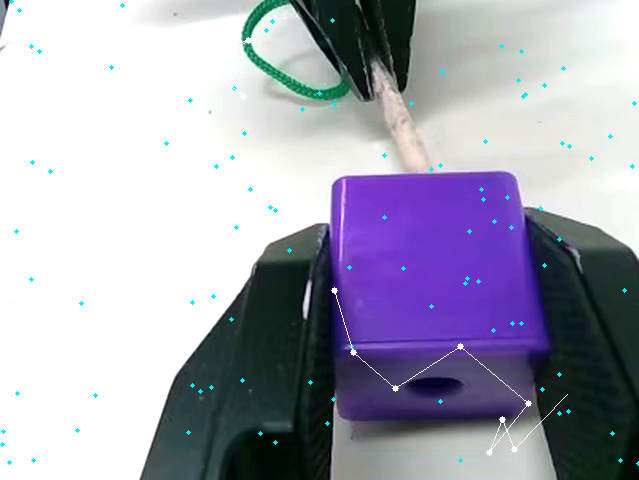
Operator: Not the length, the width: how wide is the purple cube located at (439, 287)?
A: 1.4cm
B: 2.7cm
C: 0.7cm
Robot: B
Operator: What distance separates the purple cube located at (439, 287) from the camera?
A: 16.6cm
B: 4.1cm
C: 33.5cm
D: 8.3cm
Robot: D
